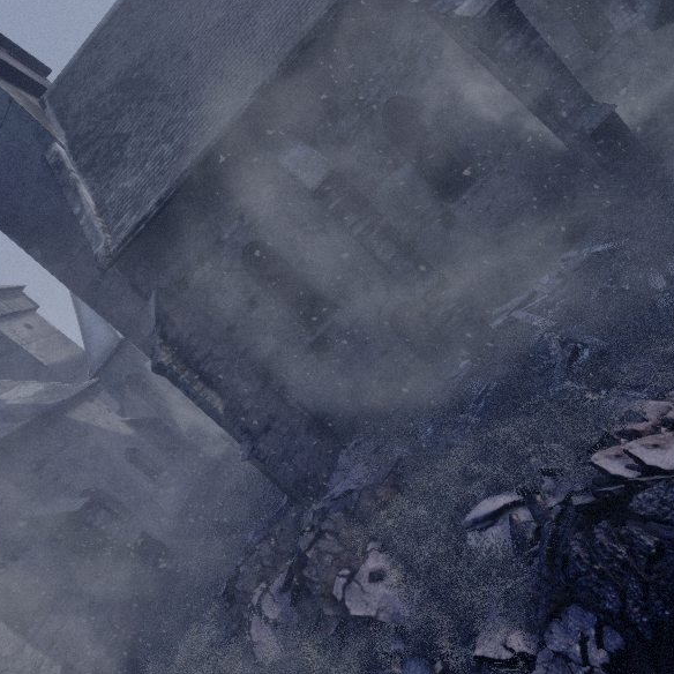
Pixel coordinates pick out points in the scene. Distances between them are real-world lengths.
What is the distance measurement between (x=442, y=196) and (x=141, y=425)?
16.2m

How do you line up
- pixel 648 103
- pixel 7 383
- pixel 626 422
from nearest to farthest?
pixel 626 422 → pixel 648 103 → pixel 7 383

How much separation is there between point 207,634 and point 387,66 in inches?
488

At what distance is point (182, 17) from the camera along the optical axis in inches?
355

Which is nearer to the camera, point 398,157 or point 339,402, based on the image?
point 398,157

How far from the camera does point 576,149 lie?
731 centimetres

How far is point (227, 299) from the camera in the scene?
27.9 feet

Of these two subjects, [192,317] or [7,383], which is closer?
[192,317]

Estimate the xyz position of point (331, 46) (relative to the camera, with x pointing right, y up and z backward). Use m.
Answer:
(-0.10, 6.00, -7.42)

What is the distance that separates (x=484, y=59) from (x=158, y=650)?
15329mm

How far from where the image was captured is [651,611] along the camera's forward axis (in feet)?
9.29

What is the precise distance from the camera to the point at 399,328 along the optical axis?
29.2ft

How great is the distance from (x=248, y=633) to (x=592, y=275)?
9098 mm

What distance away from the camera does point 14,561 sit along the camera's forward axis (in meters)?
9.96

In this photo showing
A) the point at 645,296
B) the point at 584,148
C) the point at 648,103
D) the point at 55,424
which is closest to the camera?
the point at 645,296

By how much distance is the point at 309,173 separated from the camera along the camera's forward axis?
23.2ft

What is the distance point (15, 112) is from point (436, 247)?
11.6 meters

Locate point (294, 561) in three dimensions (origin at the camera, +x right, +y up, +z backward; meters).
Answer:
(-0.75, -3.96, -6.67)

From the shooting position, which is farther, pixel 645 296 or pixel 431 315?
pixel 431 315

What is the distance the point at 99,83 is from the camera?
32.3 feet

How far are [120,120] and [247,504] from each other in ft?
36.8

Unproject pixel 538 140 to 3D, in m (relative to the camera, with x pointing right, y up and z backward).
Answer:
(4.38, 4.29, -7.93)

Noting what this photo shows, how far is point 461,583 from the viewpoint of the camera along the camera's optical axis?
172 inches
